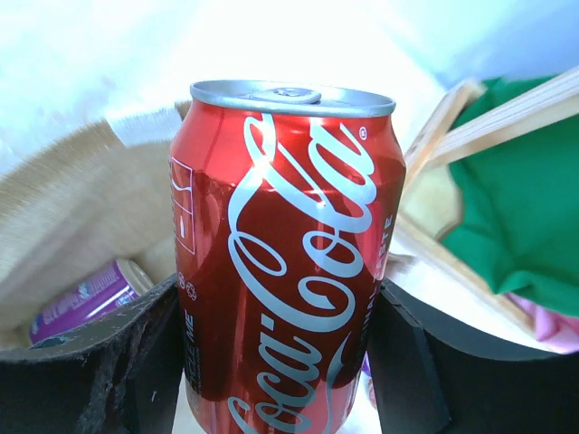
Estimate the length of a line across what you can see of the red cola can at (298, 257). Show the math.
Real size ≈ 5.7 cm
Edges: (176, 257), (385, 257)
Size in the image = 385 - 176 = 209 px
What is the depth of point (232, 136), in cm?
7.5
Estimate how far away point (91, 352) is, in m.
0.063
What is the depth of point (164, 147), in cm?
23.5
